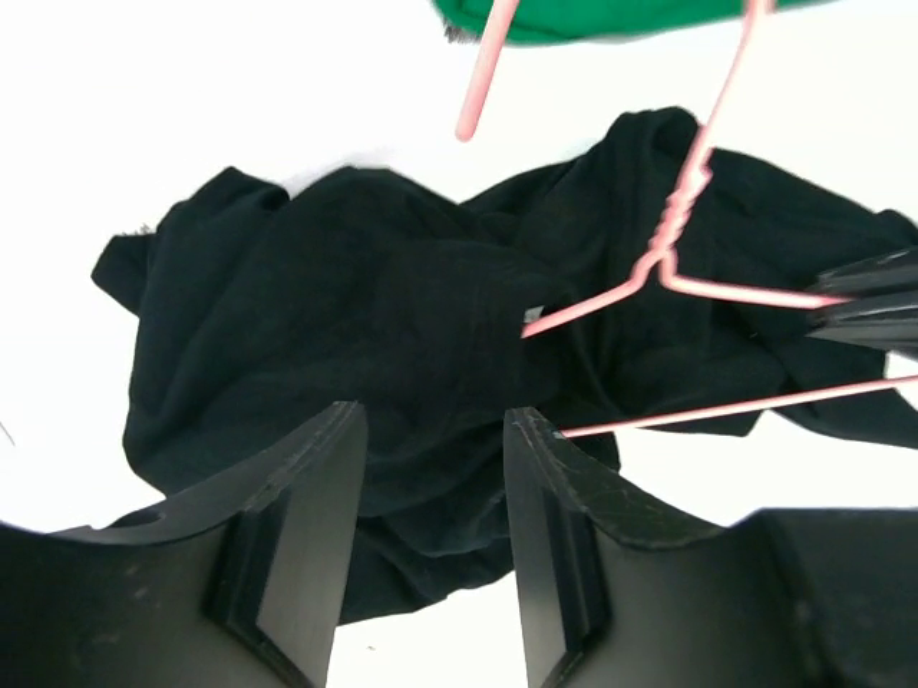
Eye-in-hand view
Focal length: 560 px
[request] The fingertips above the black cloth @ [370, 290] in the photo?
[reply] No.
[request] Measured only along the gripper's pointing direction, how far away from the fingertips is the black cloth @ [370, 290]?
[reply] 8.9 centimeters.
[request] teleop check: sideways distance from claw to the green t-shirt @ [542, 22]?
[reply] Right 5.1 centimeters.
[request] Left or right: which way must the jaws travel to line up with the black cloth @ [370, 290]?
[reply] Left.
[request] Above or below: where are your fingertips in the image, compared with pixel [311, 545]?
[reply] Above.
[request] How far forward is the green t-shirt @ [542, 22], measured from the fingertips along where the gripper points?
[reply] 23.6 centimeters.
